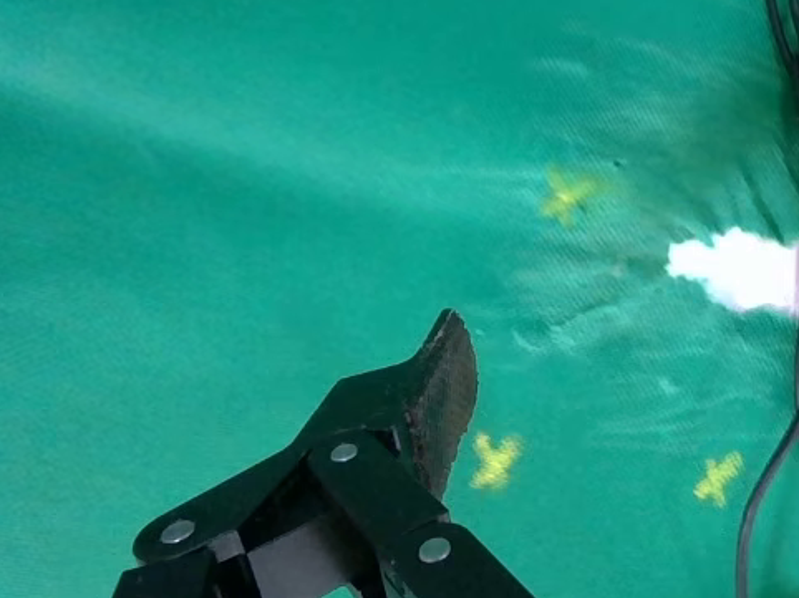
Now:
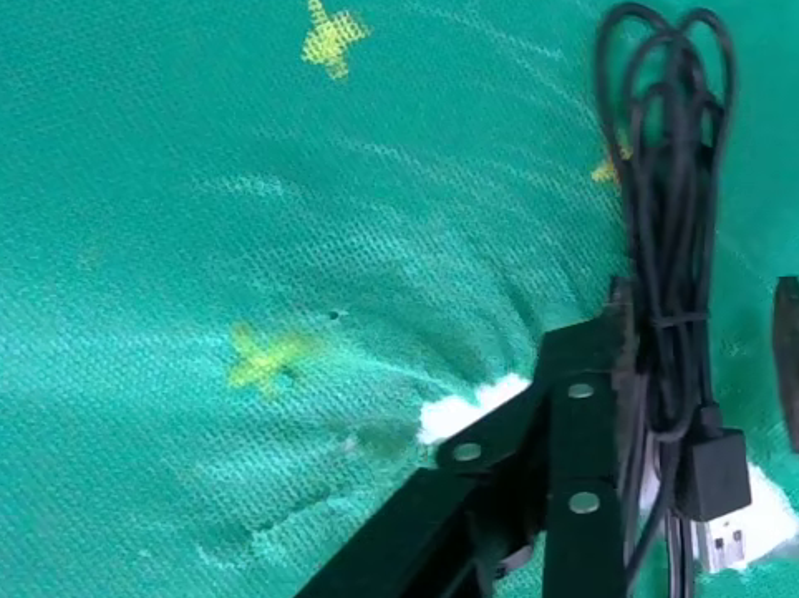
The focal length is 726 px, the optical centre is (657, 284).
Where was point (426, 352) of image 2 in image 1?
[678, 201]
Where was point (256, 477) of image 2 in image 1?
[553, 286]
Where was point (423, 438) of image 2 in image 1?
[670, 270]
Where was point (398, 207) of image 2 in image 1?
[659, 89]
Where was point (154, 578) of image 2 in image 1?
[484, 352]
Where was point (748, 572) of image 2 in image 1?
out of view
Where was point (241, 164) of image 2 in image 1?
[552, 51]
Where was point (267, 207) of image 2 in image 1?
[569, 83]
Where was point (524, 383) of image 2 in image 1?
[747, 232]
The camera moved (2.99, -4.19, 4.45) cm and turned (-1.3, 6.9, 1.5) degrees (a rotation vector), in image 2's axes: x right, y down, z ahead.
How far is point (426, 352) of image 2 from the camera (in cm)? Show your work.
Match in image 1: (678, 201)
Lens distortion: small
Corrected for the turn = (678, 201) rotated by (1.3, -6.9, -1.5) degrees = (588, 185)
Shift in y = 185 − 352 = -167 px
Pixels from centre = 185 − 284 = -99 px
Depth = (focal length × move down − pixels from centre × move ahead) ÷ shift = (726 × (-4.19) − (-99) × 4.45) ÷ (-167) = (-3041.94 − (-440.55)) ÷ (-167) = -2601.39 ÷ (-167) = 15.6 cm
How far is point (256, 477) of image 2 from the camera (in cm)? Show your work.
Match in image 1: (553, 286)
Lens distortion: small
Corrected for the turn = (553, 286) rotated by (1.3, -6.9, -1.5) degrees = (462, 273)
Shift in x = 462 − 256 = 206 px
Pixels from centre = 462 − 657 = -195 px
Depth = (focal length × move right − pixels from centre × move ahead) ÷ shift = (726 × 2.99 − (-195) × 4.45) ÷ 206 = (2170.74 − (-867.75)) ÷ 206 = 3038.49 ÷ 206 = 14.7 cm
